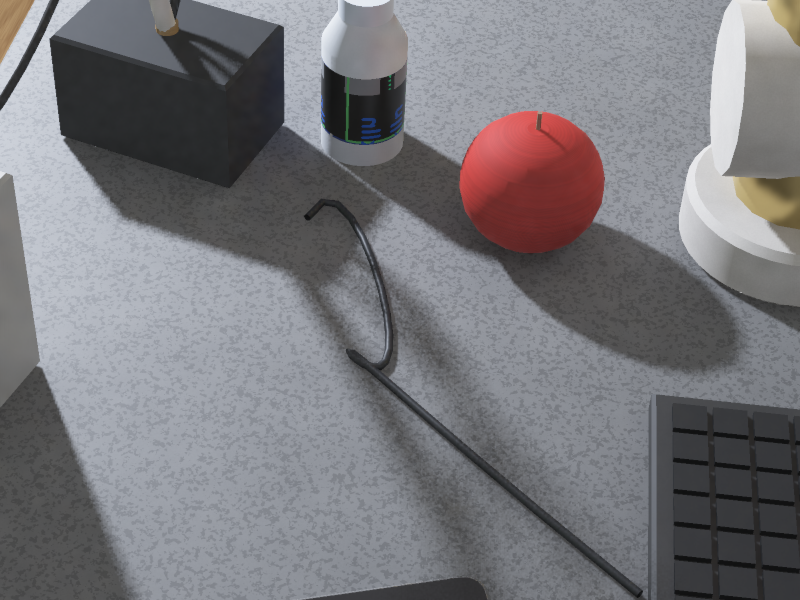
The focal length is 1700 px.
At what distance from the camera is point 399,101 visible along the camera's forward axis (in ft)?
3.071

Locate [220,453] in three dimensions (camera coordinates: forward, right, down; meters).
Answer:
(0.790, -0.084, 0.072)

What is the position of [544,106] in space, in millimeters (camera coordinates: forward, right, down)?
(1001, 85, -114)

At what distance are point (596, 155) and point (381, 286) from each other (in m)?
0.130

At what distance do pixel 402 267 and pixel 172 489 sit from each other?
18.9 cm

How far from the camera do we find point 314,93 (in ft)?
3.286

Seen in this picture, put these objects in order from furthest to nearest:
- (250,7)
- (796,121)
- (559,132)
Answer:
(250,7) > (559,132) > (796,121)

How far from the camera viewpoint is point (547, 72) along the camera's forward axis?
102.7 cm

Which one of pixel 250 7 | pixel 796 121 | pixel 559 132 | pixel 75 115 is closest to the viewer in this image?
pixel 796 121

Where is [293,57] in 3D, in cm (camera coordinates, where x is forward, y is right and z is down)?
(102.8, -6.5, -14.7)

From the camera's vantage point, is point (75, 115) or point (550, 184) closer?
point (550, 184)

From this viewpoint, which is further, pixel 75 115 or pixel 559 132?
pixel 75 115

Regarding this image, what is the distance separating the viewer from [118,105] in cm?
92.6

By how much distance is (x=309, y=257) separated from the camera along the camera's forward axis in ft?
2.933

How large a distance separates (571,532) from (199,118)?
0.310 m

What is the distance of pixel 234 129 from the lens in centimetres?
91.2

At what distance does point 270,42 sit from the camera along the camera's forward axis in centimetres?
92.2

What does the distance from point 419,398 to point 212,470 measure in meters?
0.108

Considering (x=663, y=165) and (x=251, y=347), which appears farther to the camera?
(x=663, y=165)

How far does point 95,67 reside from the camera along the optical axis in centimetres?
91.5

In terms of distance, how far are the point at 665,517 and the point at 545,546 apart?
0.055 meters

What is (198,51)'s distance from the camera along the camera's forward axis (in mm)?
909

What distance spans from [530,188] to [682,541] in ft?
0.677
